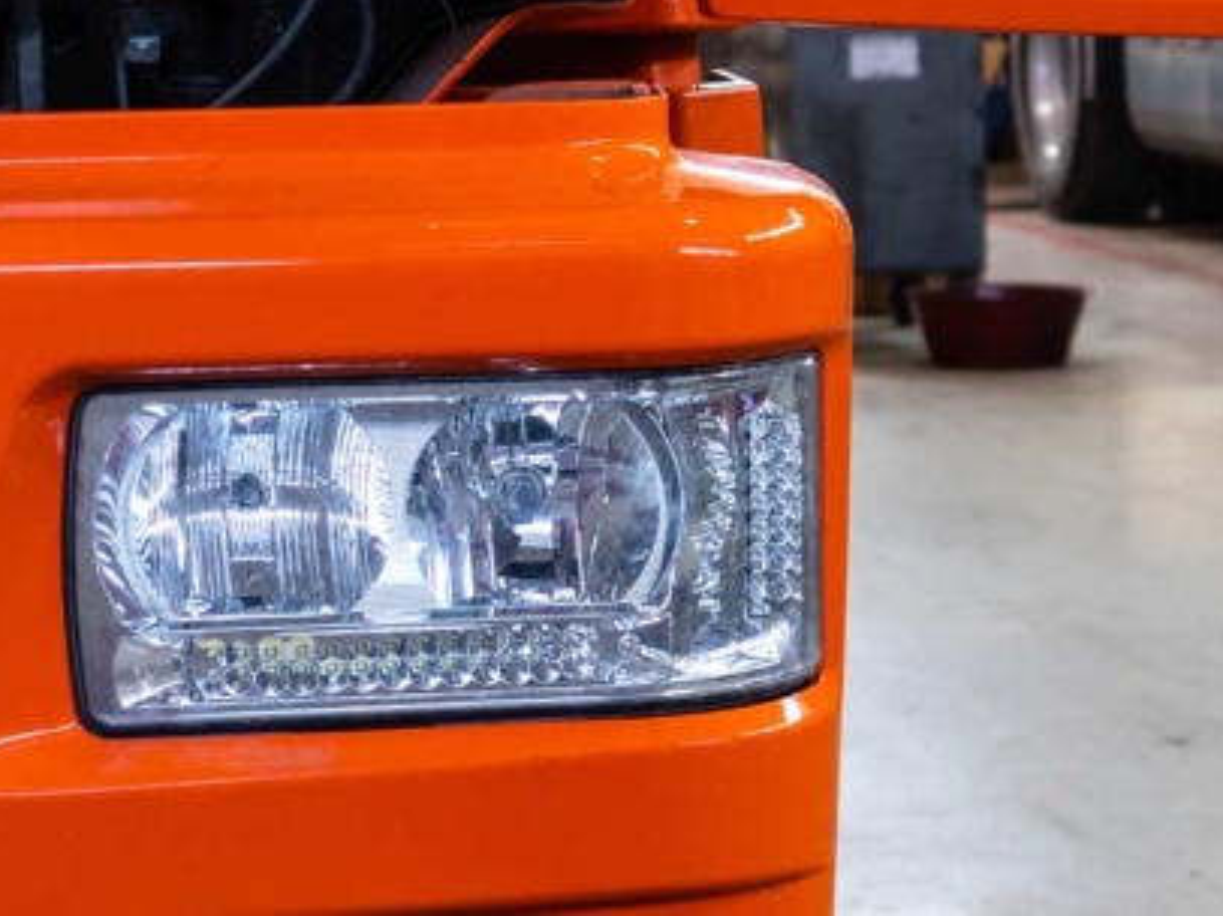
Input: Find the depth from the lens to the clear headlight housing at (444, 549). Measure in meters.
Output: 2.7 m.
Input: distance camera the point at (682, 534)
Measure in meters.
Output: It's 2.8 m away.
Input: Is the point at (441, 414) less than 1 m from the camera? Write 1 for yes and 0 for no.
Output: 0
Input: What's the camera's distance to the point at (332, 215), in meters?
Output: Roughly 2.7 m from the viewpoint.
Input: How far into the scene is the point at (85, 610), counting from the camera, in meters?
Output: It's 2.7 m away.
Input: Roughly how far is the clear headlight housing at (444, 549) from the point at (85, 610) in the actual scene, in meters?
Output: Around 0.2 m.
